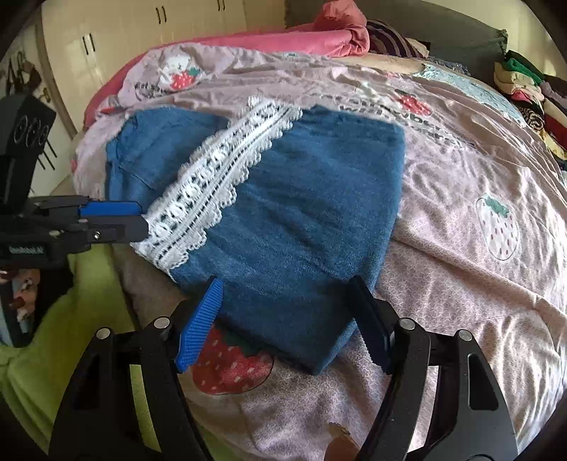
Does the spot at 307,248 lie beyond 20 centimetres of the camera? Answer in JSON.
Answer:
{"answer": false}
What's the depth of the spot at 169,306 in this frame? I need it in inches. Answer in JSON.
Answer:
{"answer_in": 5.3}
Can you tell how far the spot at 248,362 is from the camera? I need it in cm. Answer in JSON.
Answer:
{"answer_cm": 10.3}
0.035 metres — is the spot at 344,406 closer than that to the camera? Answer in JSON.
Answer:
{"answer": false}
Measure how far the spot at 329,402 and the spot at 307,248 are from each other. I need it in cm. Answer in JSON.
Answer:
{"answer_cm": 9.0}
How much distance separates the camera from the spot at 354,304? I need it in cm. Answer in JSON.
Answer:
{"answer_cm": 9.8}
